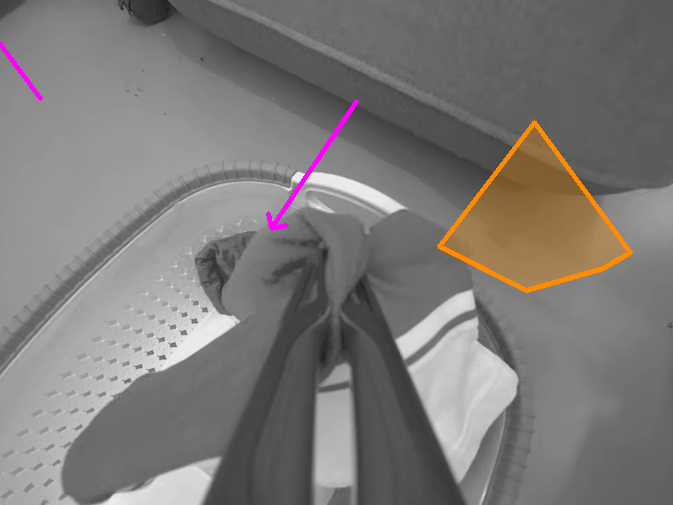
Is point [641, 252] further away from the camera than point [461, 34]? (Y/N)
Y.
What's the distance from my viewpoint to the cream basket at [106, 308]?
19.4 cm.
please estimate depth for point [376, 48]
26.4 cm.
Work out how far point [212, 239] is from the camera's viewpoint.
23.2 cm.
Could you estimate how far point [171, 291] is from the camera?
23.1 cm.
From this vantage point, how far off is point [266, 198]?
22.0 cm.
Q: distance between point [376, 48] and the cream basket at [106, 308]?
26.4 cm.
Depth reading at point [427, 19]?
22.5 cm.
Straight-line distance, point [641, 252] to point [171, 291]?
47.0 cm.
